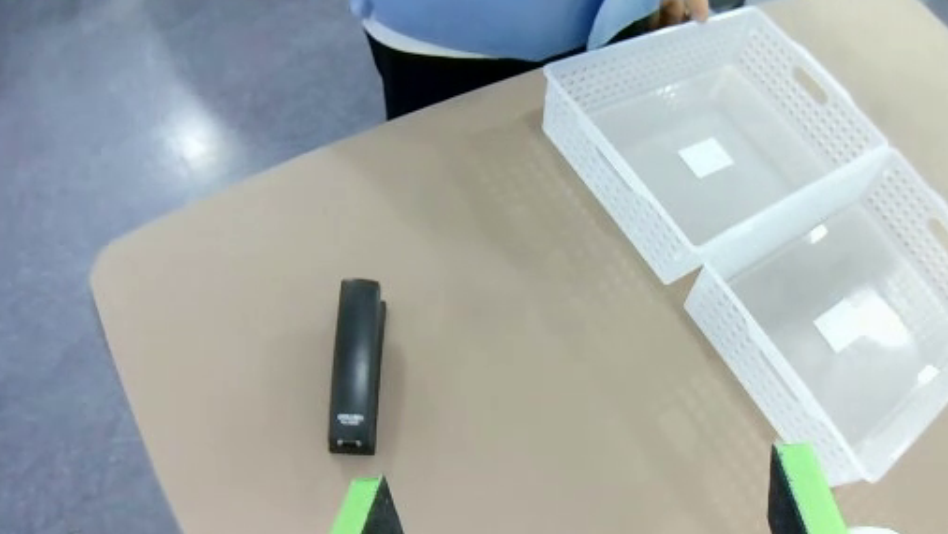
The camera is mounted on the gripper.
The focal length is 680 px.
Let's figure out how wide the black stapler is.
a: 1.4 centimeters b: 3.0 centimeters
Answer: b
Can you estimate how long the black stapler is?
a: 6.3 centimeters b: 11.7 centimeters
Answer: b
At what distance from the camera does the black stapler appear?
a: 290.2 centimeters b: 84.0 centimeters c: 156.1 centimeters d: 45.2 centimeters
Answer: d
